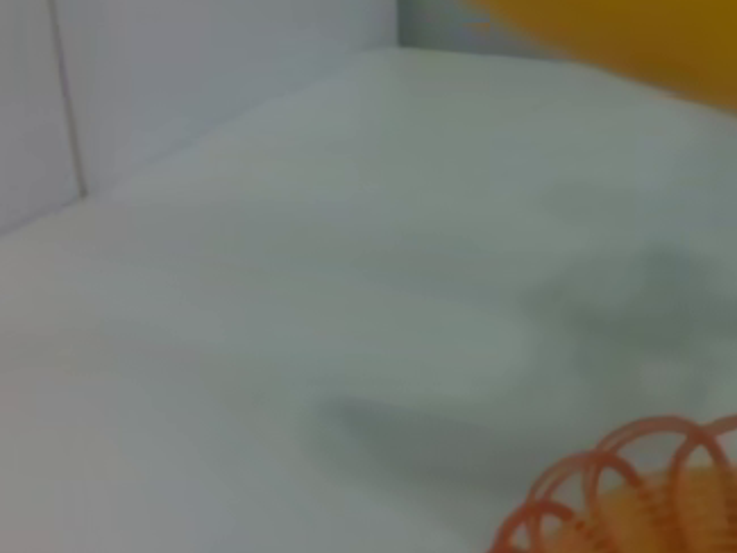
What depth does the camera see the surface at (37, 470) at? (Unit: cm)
Depth: 47.1 cm.
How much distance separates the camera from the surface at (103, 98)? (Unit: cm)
Roughly 72.5 cm.
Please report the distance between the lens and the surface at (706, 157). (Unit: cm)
It's about 74.4 cm away.
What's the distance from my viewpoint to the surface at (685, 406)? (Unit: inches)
The depth is 19.2 in.
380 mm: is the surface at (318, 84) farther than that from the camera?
yes
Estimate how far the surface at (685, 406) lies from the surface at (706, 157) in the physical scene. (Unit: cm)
My estimate is 28.8 cm.
